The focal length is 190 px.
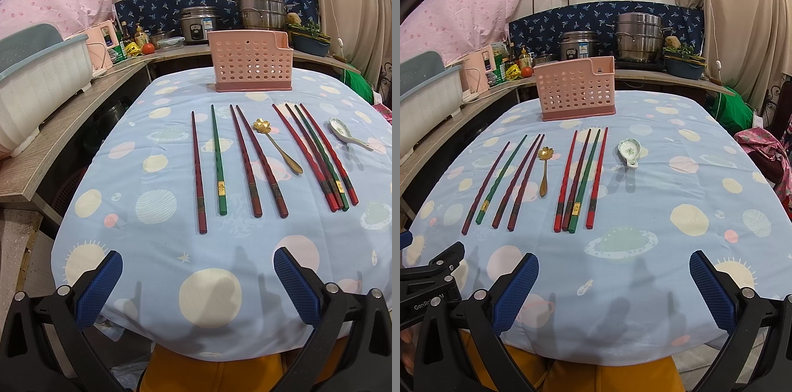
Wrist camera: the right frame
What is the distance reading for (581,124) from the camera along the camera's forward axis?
1.303 ft

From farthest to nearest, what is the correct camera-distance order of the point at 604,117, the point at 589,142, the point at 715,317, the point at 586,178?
the point at 604,117, the point at 589,142, the point at 586,178, the point at 715,317

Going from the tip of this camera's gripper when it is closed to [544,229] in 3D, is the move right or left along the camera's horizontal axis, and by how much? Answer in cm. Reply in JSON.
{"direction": "left", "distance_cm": 7.4}

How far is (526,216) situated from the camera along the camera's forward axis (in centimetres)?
22.7

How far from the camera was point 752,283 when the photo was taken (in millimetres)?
129

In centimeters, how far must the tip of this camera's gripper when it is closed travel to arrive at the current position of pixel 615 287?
5.2

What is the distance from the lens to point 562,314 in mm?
142

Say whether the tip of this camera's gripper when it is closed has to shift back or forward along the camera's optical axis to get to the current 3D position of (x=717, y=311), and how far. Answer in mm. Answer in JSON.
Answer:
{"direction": "back", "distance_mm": 65}

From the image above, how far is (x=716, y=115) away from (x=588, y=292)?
46.02 inches

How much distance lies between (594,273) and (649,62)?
43.60 inches

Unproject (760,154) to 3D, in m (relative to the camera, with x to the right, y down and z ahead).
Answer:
(0.942, -0.258, 0.748)

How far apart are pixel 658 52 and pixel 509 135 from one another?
954 mm

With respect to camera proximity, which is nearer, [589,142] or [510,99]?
[589,142]

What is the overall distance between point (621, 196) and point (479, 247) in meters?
0.196

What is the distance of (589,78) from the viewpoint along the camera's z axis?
361mm

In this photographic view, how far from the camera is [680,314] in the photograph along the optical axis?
0.425 feet

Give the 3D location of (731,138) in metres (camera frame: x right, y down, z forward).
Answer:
(0.310, -0.138, 0.336)

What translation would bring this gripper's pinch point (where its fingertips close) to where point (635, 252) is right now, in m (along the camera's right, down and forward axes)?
(0.026, 0.016, 0.053)

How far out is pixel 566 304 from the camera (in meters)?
0.149

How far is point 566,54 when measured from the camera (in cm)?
87.9

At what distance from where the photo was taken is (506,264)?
0.182 meters

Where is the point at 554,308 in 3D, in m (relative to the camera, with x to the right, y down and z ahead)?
(-0.040, 0.102, 0.146)

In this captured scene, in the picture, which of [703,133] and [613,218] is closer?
[613,218]

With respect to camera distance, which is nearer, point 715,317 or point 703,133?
point 715,317

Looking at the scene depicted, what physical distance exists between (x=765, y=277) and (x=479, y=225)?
0.368 metres

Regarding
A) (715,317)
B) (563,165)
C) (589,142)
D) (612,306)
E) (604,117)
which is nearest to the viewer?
(715,317)

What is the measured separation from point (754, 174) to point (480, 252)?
1.456ft
